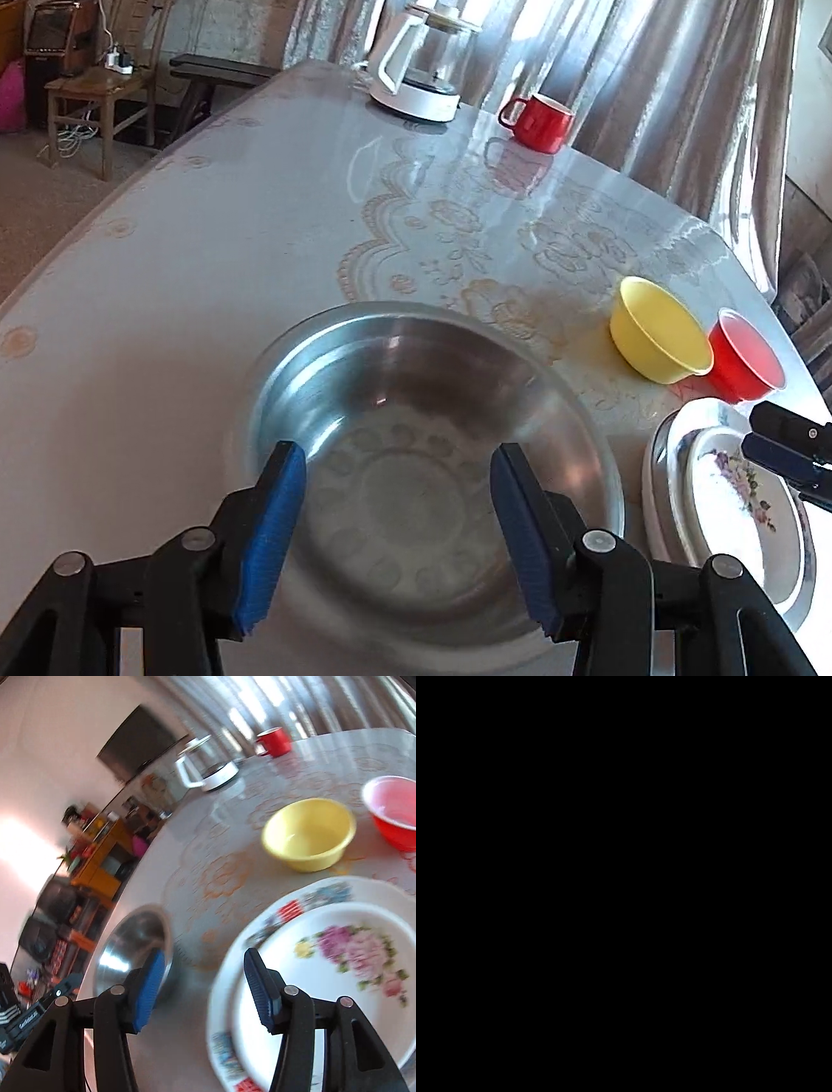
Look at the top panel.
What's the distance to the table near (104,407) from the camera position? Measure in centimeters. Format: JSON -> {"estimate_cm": 18.8}
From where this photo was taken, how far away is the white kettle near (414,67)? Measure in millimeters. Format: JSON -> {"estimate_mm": 572}
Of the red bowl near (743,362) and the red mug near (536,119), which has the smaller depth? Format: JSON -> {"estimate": "red bowl"}
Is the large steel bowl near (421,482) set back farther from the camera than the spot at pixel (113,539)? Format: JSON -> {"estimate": true}
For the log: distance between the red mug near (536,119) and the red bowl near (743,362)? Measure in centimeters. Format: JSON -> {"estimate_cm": 51.4}
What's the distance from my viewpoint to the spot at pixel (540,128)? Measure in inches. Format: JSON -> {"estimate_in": 26.7}
